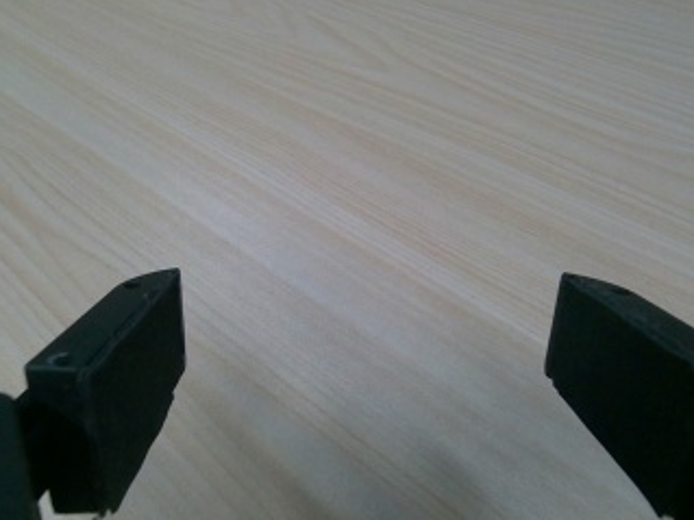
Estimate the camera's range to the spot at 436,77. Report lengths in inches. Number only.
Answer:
9.3
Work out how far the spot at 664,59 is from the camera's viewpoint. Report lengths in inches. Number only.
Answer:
10.3
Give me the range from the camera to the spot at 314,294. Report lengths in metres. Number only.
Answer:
0.154
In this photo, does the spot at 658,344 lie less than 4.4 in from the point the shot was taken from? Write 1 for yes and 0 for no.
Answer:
1
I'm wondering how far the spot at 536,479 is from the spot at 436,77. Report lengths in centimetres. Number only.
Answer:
18.6
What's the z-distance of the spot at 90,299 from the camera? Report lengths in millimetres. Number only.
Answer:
146
